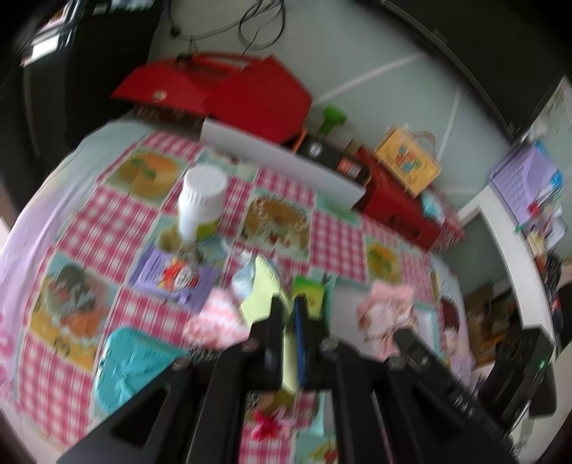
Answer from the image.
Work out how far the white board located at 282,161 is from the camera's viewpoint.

About 17.7 inches.

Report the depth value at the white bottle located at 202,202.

About 8.5 inches.

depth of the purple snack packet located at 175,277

About 8.9 inches.

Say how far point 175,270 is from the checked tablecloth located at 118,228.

About 4.5 inches.

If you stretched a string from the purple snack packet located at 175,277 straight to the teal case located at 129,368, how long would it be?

About 4.9 inches.

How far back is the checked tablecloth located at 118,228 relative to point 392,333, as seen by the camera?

About 2.8 inches.

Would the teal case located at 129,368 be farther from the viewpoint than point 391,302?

Nope.

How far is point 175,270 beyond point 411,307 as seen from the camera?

About 2.8 inches.

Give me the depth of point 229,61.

About 16.3 inches.

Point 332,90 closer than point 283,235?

Nope.

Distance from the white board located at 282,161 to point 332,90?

About 14.2 inches.

